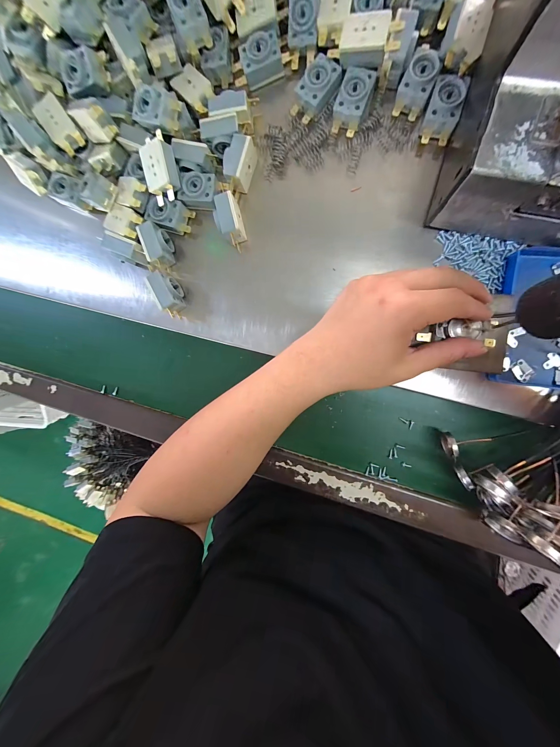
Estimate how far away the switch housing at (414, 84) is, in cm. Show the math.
Endpoints: (427, 48), (398, 116)
Physical span ≈ 6.4 cm
Span in pixels = sqrt((427 - 398)^2 + (116 - 48)^2) = 74 px
Focal length ≈ 270 px
Distance = focal length * physical span / span in pixels = 270 * 6.4 / 74 = 23.4 cm
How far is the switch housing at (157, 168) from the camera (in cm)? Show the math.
Endpoints: (155, 131), (173, 200)
Physical span ≈ 6.8 cm
Span in pixels = sqrt((173 - 155)^2 + (200 - 131)^2) = 71 px
Distance = focal length * physical span / span in pixels = 270 * 6.8 / 71 = 25.9 cm
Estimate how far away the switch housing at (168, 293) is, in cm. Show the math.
Endpoints: (156, 270), (178, 316)
Physical span ≈ 5.3 cm
Span in pixels = sqrt((178 - 156)^2 + (316 - 270)^2) = 51 px
Distance = focal length * physical span / span in pixels = 270 * 5.3 / 51 = 28.1 cm
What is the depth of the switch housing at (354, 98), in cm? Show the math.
Endpoints: (368, 69), (346, 136)
Physical span ≈ 6.3 cm
Span in pixels = sqrt((368 - 346)^2 + (136 - 69)^2) = 71 px
Distance = focal length * physical span / span in pixels = 270 * 6.3 / 71 = 24.0 cm
